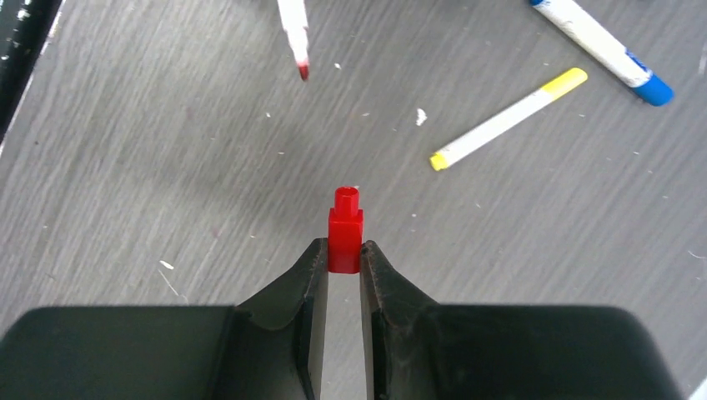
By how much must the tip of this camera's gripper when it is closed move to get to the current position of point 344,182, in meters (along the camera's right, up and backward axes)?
(0.000, 0.032, -0.085)

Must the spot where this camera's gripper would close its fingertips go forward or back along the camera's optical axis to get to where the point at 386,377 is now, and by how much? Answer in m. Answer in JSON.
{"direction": "back", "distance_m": 0.092}

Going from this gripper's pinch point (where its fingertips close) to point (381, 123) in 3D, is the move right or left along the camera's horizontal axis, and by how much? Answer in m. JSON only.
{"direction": "right", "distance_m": 0.023}

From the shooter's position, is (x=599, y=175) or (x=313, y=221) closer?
(x=313, y=221)

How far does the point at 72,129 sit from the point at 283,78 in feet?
0.372

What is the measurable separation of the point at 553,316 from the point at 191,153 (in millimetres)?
207

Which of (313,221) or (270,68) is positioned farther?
(313,221)

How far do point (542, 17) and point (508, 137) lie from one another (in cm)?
7.9

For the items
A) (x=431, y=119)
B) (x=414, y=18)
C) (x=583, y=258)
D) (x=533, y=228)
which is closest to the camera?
(x=414, y=18)

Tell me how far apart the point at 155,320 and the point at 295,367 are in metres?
0.034

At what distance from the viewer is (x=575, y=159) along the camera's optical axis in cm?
27.8

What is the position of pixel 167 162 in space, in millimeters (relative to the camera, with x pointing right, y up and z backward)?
(-102, 24, -203)

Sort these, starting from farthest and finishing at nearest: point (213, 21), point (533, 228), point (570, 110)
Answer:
point (533, 228) → point (570, 110) → point (213, 21)

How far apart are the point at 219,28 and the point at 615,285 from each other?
392 mm

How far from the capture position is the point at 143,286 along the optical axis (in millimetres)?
221

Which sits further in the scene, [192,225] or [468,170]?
[468,170]

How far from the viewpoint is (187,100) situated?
7.71 inches

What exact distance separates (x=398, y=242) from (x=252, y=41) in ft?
0.522

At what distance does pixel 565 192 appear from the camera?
0.286 meters

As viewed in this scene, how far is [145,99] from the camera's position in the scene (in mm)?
190

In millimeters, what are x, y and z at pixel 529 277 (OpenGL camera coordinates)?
(153, -62, -304)

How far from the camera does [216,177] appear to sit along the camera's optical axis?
212mm

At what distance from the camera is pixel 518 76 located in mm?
243

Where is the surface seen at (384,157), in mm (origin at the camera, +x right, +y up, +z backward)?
(23, 31, -236)

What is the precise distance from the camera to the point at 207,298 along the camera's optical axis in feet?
0.771

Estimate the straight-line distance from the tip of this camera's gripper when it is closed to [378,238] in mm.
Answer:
108

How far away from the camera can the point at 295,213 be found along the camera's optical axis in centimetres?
23.3
